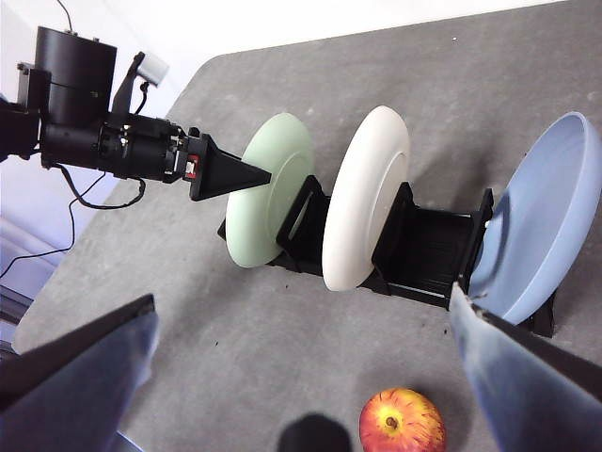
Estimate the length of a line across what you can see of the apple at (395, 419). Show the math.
True span: about 7.0 cm
Opposite edges: (359, 419), (441, 419)
Apparent span = 441 - 359 = 82 px
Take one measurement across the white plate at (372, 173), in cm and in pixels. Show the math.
True span: about 18.3 cm
Opposite edges: (330, 289), (395, 112)
Apparent span = sqrt((395 - 330)^2 + (289 - 112)^2) = 189 px
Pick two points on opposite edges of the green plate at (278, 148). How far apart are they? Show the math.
True span: about 18.3 cm
Opposite edges: (237, 264), (296, 117)
Apparent span = sqrt((296 - 237)^2 + (264 - 117)^2) = 158 px
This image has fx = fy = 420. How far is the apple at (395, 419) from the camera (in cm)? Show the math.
Distance from the camera = focal length * true span / apparent span = 420 * 7.0 / 82 = 35.9 cm
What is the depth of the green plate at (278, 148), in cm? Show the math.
Distance from the camera = focal length * true span / apparent span = 420 * 18.3 / 158 = 48.6 cm
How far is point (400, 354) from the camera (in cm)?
45.5
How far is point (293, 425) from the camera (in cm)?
46.4
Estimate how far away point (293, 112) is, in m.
0.79
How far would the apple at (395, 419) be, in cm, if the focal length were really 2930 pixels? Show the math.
Distance from the camera = focal length * true span / apparent span = 2930 * 7.0 / 82 = 250.1 cm
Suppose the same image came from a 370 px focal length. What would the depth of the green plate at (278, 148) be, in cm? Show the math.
Distance from the camera = focal length * true span / apparent span = 370 * 18.3 / 158 = 42.9 cm
